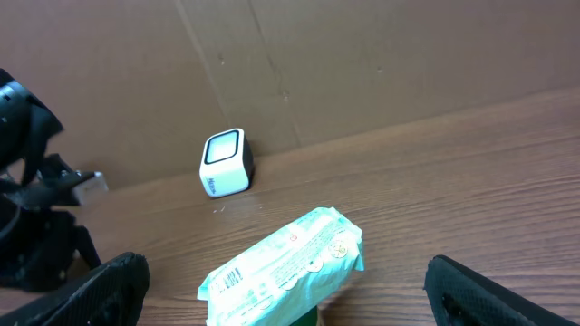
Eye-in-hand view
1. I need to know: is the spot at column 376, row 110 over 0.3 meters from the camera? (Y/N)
Y.
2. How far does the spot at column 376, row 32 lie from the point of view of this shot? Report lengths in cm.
51.5 centimeters.
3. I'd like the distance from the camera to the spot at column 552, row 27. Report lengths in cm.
46.4 centimeters.
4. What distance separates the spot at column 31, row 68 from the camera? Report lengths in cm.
70.0 centimeters.
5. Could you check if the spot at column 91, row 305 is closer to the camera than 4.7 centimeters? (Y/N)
N.
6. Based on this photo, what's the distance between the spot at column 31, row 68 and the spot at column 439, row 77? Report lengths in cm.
91.0 centimeters.
